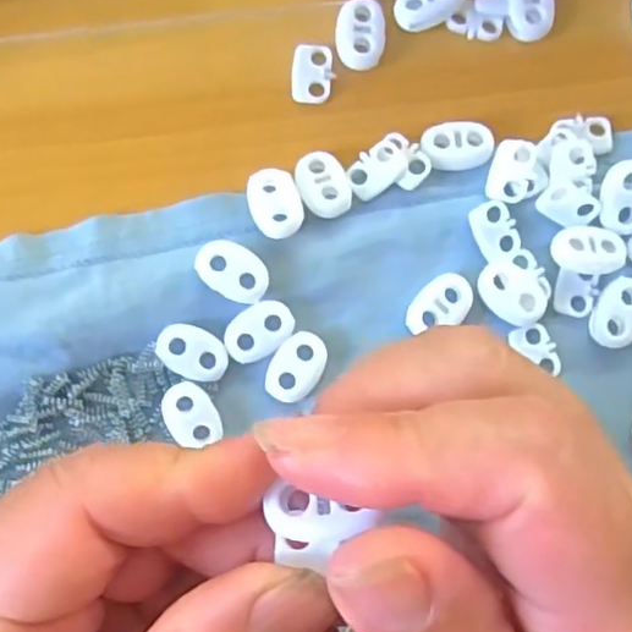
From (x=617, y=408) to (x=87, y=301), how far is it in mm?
166

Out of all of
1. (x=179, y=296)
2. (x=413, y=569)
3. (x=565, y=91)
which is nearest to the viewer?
(x=413, y=569)

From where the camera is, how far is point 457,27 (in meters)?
0.24

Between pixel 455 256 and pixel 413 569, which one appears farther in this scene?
pixel 455 256

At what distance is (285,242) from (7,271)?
0.09 metres

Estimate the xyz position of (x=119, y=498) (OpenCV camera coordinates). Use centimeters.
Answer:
(-3.3, 3.0, 11.7)

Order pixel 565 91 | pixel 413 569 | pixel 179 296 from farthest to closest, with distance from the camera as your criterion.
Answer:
1. pixel 565 91
2. pixel 179 296
3. pixel 413 569

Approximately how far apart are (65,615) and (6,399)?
111mm

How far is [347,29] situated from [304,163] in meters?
0.04

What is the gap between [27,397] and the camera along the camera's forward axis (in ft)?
0.70

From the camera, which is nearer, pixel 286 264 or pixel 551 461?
pixel 551 461

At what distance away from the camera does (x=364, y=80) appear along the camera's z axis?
239 millimetres

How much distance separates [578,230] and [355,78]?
0.09 m

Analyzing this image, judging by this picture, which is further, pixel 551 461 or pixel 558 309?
pixel 558 309

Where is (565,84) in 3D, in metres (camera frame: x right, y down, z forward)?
(0.080, -0.074, 0.244)

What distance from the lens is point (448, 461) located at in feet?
0.36

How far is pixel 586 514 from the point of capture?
0.351 ft

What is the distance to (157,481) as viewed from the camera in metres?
0.12

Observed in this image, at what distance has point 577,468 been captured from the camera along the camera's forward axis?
0.11 m

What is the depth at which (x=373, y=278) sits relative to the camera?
0.749ft

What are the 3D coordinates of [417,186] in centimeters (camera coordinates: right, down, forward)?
(3.1, -4.0, 23.1)

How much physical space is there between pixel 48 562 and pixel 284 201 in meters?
0.14

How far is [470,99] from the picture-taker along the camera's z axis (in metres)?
0.24
